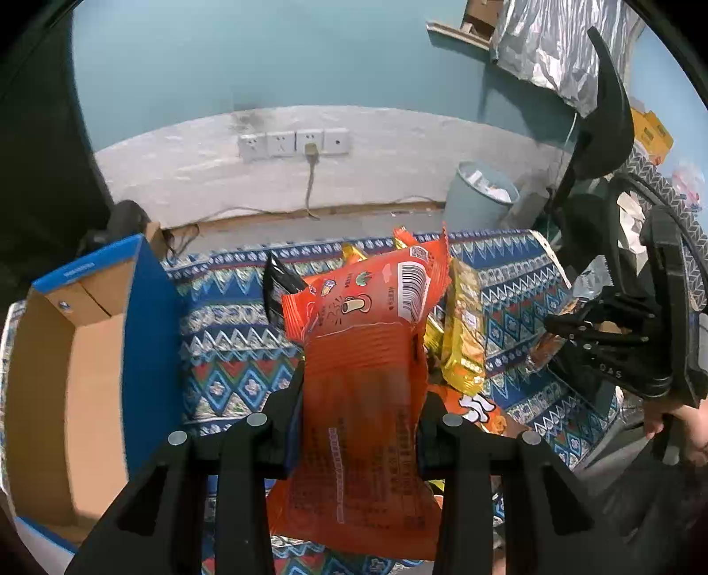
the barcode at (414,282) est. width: 1.3 cm
